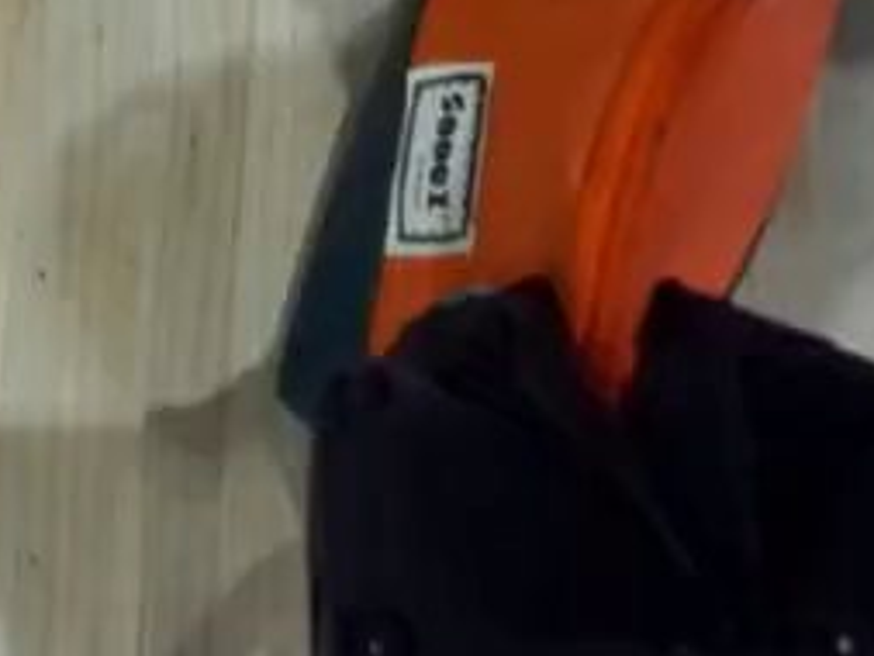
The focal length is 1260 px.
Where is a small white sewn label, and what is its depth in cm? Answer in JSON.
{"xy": [450, 88], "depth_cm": 21.8}
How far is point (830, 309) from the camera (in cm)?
29.3
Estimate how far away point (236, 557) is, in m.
0.250
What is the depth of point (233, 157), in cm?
27.2
